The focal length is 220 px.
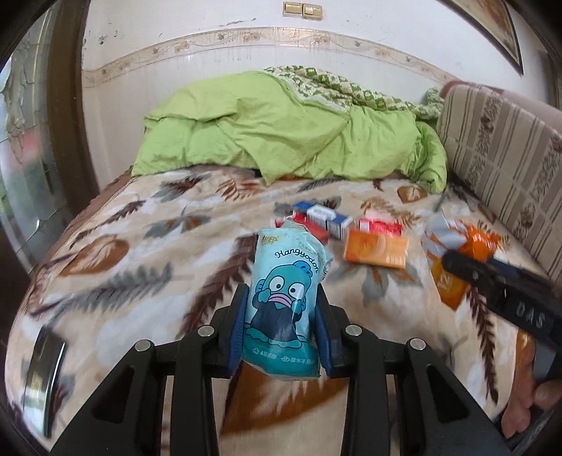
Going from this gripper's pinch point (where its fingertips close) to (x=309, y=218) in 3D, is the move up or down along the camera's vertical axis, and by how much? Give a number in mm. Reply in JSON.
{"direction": "up", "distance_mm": 60}

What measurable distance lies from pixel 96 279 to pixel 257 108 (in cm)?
54.4

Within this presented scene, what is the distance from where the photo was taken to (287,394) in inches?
5.97

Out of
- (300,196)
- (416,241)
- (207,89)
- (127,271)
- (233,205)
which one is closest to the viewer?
(127,271)

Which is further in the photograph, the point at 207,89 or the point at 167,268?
the point at 207,89

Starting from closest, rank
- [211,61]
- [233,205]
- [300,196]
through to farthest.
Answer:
[233,205]
[300,196]
[211,61]

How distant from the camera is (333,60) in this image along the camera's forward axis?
2.270 feet

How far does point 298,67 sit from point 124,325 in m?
0.93

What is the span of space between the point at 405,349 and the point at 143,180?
696mm

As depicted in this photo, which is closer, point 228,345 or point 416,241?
point 228,345

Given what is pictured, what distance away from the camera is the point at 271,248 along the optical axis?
108 mm

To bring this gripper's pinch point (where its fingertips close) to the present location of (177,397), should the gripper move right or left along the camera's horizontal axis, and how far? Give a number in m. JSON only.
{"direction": "left", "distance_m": 0.028}

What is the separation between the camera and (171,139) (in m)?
0.55

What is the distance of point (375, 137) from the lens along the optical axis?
1.932 feet

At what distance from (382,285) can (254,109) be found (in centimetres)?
52.1

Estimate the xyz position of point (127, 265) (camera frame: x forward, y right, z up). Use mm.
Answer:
(270, -235, -50)

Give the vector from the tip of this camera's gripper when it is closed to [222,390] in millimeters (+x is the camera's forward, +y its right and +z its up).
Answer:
(21, -51, -106)

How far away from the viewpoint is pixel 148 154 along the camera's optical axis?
566mm

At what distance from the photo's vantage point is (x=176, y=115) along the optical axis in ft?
1.77

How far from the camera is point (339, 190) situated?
524mm

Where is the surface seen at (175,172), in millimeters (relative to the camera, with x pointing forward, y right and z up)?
(571, -313, 181)

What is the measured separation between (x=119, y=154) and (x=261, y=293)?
1138 millimetres

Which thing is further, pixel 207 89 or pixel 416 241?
pixel 207 89

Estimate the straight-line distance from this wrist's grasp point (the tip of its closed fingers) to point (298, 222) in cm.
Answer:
23.7

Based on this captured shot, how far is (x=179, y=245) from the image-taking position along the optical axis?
12.39 inches

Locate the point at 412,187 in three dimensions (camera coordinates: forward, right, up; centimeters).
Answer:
(59.0, 42.6, 14.9)

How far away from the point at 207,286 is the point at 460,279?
0.27m
